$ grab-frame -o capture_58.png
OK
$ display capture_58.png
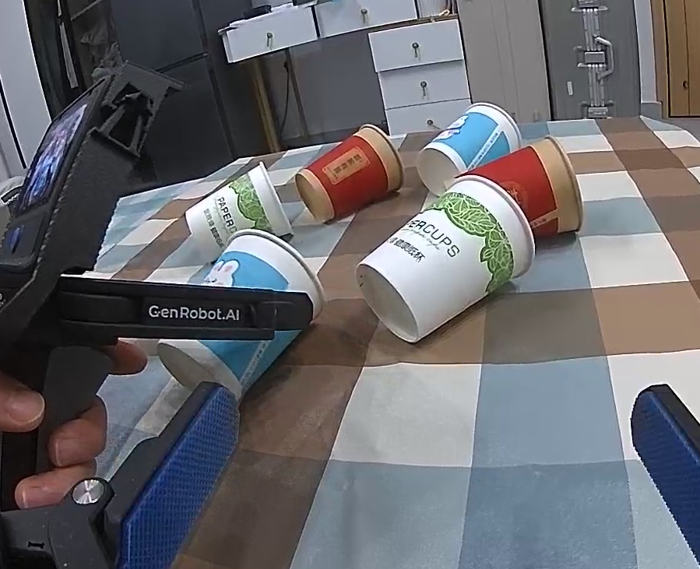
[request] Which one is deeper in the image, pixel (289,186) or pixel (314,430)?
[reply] pixel (289,186)
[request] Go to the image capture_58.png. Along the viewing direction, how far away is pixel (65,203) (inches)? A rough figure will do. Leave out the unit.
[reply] 5
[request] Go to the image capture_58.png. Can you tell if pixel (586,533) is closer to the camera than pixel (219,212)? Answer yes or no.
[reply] yes
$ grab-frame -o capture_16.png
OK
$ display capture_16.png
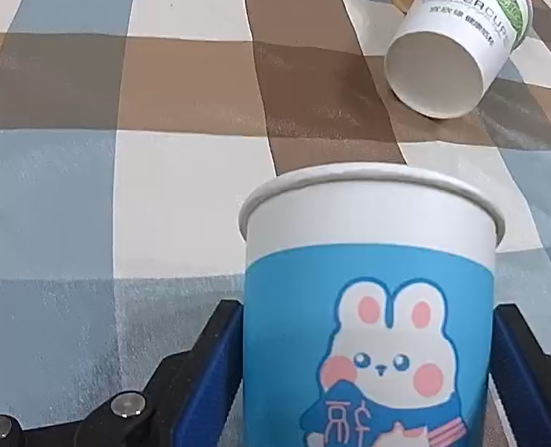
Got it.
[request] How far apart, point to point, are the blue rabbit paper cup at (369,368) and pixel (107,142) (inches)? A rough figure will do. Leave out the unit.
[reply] 6
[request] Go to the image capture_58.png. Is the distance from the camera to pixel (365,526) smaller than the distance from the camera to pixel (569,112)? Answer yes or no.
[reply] yes
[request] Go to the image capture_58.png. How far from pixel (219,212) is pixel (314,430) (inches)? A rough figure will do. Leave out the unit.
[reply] 10
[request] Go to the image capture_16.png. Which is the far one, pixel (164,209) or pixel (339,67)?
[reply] pixel (339,67)
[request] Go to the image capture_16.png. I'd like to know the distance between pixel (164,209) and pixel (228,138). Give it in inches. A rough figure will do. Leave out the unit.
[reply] 2
